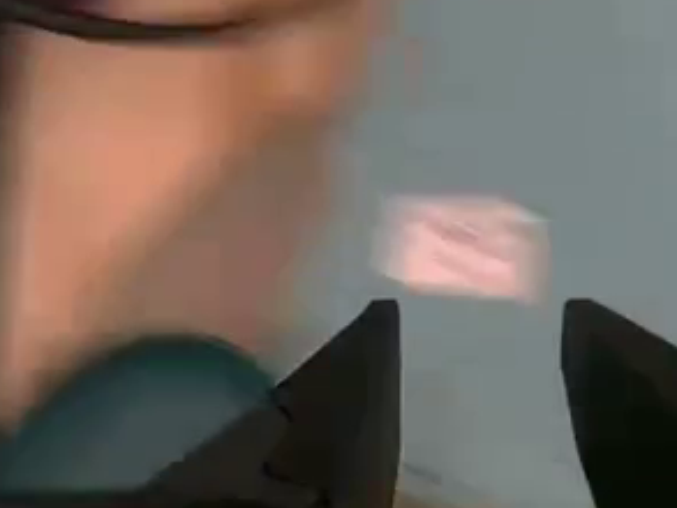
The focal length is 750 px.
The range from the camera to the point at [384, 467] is 8.6 cm.
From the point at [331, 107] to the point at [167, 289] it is 11.6 cm.
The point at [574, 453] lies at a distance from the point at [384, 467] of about 18.3 cm.
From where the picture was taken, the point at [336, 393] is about 7.6 cm away.
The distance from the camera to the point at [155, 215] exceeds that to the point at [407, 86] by 5.2 cm.
